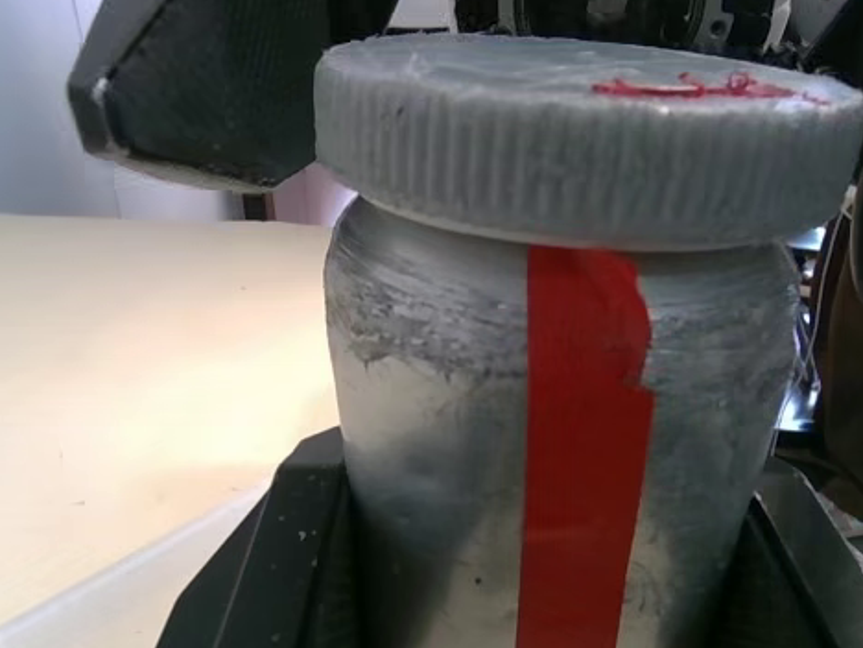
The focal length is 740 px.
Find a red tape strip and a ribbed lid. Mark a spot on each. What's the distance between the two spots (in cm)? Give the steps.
Red tape strip: pixel (589, 416), depth ~ 5.8 cm
Ribbed lid: pixel (539, 139), depth ~ 5.2 cm
Difference in the image plane ~ 2.0 cm
Depth difference = 5.8 - 5.2 = 0.6 cm
Straight-line distance = sqrt(difference in the image plane**2 + depth difference**2) = sqrt(2.0**2 + 0.6**2) = 2.1 cm
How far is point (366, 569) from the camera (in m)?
0.08
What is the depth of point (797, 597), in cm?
6.3
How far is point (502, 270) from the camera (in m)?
0.06
